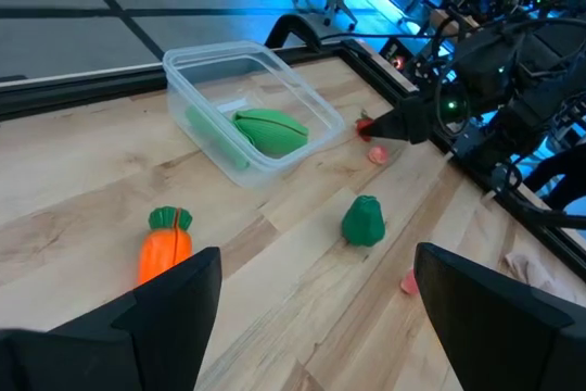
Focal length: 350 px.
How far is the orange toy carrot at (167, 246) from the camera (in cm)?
25.5
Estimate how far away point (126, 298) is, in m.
0.071
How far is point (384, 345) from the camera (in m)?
0.346
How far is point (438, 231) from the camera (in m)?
0.519
